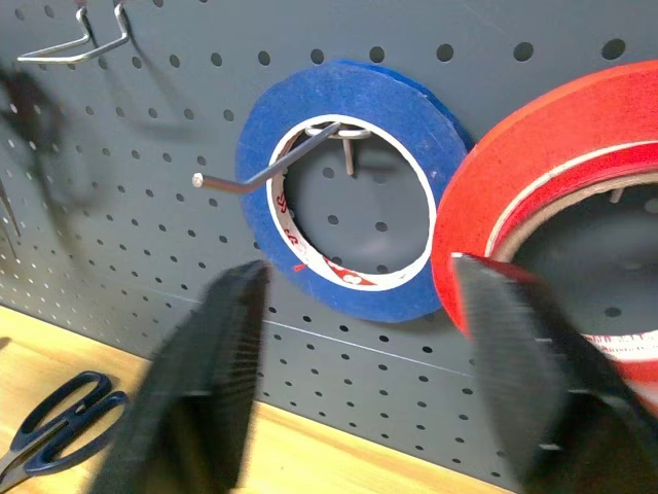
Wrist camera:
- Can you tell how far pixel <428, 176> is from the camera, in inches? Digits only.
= 5.9
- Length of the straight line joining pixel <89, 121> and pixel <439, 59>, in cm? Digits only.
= 19.8
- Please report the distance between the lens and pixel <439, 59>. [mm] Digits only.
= 139
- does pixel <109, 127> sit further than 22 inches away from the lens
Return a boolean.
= False
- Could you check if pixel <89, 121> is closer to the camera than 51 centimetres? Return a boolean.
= True
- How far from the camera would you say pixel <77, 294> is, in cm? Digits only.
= 36.5
